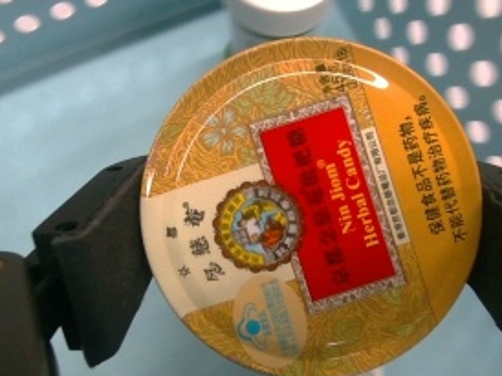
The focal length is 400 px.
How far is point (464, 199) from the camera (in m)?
0.07
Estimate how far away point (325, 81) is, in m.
0.07
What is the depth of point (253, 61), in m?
0.07
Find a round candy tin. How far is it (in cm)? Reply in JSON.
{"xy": [312, 188], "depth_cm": 7.5}
